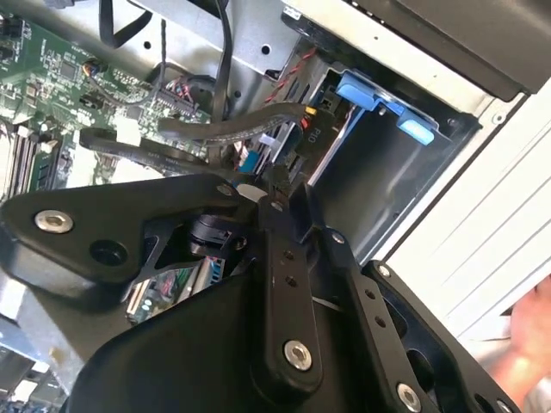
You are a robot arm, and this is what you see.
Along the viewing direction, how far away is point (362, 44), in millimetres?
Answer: I'd say 125 millimetres.
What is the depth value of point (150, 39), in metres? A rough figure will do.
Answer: About 0.27 metres.
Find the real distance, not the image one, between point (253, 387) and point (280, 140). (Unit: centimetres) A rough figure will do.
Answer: approx 15 centimetres
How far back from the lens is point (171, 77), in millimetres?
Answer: Roughly 283 millimetres from the viewpoint.
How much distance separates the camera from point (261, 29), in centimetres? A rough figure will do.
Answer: 19 centimetres, roughly.
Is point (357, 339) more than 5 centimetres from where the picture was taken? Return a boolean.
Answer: True
